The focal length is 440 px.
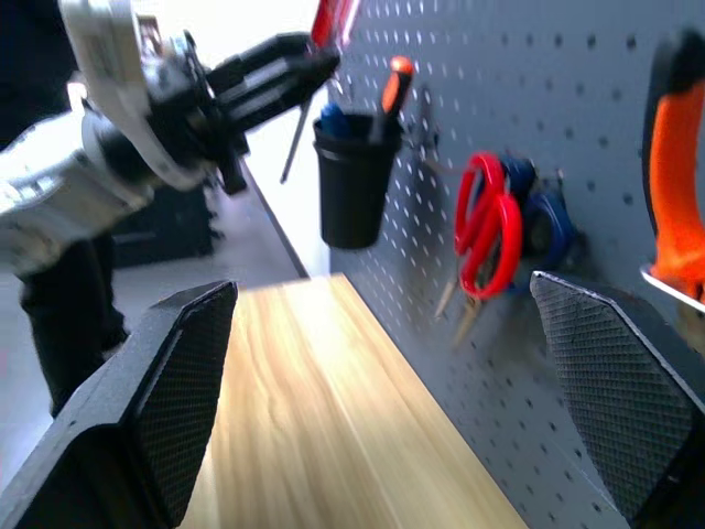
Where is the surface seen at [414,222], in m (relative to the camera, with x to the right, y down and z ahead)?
(0.072, -0.045, 0.457)

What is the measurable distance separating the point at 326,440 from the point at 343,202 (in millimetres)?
238

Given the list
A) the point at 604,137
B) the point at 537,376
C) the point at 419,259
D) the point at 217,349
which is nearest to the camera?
the point at 217,349

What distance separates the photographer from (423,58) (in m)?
0.383

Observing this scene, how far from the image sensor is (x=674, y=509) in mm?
64

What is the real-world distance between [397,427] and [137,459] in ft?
1.377

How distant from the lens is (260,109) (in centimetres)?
26.9

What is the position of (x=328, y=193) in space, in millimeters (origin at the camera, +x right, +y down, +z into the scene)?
(-16, -67, 406)

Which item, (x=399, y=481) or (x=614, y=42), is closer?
(x=614, y=42)

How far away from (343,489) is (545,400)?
0.644 ft

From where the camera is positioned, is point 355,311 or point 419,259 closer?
point 419,259

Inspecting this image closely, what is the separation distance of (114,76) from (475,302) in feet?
0.962

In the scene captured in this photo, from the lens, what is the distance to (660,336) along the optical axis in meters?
0.067

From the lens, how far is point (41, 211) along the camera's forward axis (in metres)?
0.259

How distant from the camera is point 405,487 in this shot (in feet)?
1.265

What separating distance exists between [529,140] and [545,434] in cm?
21.4

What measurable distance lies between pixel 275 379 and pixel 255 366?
0.129 ft

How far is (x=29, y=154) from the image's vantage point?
10.01 inches

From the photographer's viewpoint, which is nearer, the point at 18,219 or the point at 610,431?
the point at 610,431

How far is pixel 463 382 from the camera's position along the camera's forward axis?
42.0 cm

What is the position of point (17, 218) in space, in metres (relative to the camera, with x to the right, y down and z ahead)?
(-0.197, -0.028, 0.256)

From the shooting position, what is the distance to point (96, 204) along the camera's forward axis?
27.3cm

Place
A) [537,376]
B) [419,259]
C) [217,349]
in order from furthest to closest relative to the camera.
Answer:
[419,259] → [537,376] → [217,349]
